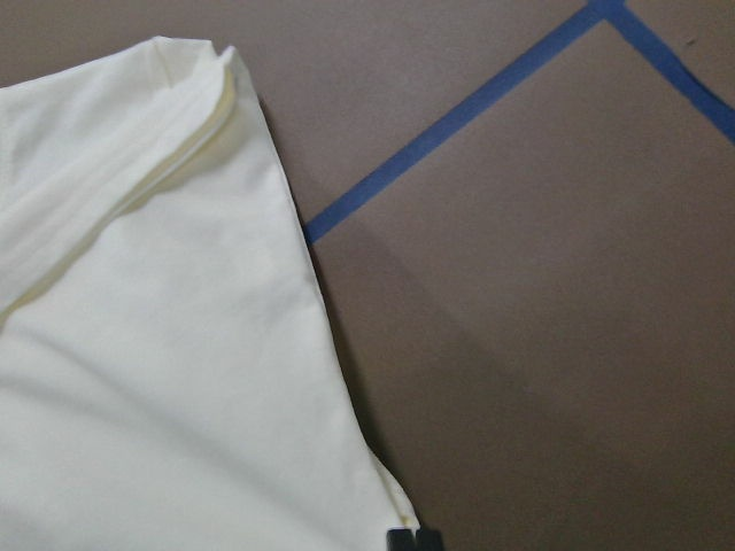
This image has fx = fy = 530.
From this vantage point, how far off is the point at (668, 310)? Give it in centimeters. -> About 20.4 centimetres
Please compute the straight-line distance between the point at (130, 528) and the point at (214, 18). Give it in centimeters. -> About 25.6 centimetres
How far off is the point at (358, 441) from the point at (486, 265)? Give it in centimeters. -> About 9.0 centimetres
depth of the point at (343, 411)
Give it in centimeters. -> About 22.3 centimetres
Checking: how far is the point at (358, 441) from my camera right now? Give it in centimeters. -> About 21.9 centimetres
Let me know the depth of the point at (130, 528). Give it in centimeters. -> About 23.9 centimetres
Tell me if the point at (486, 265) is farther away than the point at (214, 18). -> No
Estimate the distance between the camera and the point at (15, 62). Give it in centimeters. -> About 31.2 centimetres
